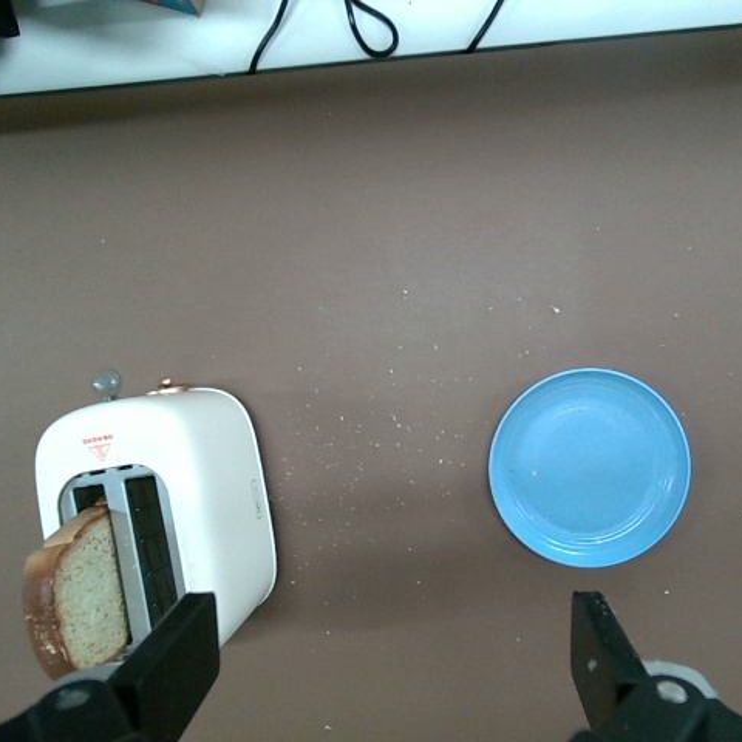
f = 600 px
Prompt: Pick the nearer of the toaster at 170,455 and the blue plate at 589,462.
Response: the toaster

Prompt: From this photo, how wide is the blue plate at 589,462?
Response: 19.7 cm

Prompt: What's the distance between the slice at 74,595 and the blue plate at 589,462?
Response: 45.4 cm

